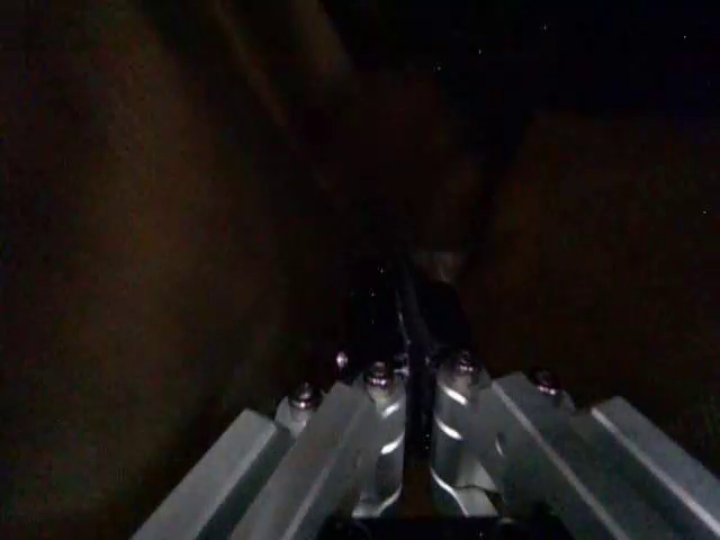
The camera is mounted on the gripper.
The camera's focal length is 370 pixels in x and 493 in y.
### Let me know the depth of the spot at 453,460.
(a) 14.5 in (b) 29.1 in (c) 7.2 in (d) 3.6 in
d

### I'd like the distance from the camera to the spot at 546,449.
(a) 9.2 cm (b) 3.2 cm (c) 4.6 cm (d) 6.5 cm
d

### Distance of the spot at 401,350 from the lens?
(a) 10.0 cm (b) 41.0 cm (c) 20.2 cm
a

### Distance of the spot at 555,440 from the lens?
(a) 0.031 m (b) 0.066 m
b

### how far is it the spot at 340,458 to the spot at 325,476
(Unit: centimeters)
0.5 cm

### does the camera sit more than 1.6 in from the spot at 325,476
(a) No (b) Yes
b

